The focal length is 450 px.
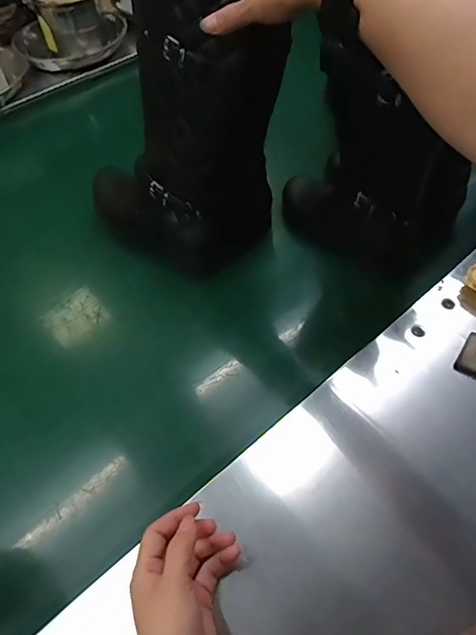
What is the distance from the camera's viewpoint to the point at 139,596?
34.3cm

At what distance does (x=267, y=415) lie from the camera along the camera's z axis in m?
0.870

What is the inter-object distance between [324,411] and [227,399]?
0.639ft

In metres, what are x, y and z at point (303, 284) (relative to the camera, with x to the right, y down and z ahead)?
(0.107, -0.053, 0.728)

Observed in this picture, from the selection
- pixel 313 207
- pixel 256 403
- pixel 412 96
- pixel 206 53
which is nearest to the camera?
pixel 412 96

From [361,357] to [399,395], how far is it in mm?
94

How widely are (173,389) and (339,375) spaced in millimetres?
343

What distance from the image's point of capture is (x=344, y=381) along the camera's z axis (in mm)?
825

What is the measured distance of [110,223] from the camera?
665 millimetres

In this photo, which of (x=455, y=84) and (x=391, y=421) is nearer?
(x=455, y=84)

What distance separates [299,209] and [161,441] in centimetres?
54.0

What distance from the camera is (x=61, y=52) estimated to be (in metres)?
0.998

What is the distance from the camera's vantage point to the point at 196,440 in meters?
0.919

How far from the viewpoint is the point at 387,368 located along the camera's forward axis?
789mm

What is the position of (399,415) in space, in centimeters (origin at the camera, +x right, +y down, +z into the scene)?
(28.4, 17.3, 78.7)

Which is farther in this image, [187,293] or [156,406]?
[156,406]

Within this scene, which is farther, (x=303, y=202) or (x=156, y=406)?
(x=156, y=406)

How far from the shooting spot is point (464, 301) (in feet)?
1.878

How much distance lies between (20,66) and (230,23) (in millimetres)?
773

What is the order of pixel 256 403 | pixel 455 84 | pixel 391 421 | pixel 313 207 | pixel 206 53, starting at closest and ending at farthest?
pixel 455 84 < pixel 206 53 < pixel 313 207 < pixel 391 421 < pixel 256 403

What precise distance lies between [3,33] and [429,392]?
61.20 inches

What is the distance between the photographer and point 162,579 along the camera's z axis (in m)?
0.343

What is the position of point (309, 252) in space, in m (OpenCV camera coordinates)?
(0.110, -0.101, 0.691)
